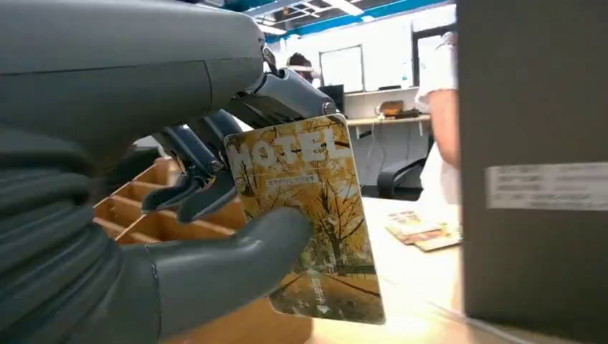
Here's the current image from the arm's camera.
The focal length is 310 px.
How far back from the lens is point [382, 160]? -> Close to 293.6 cm.
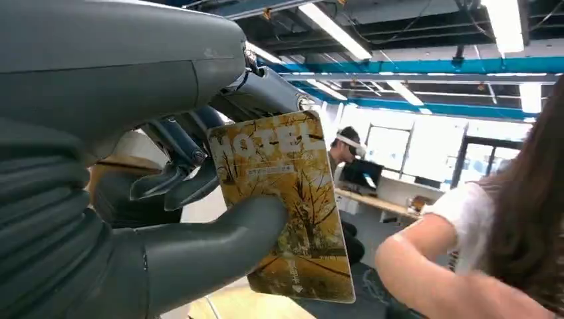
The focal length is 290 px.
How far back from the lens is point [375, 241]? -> Close to 275.2 cm.
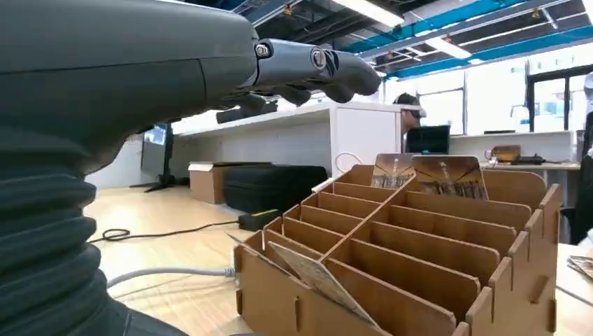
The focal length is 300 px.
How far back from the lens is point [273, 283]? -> Close to 23.0 cm.
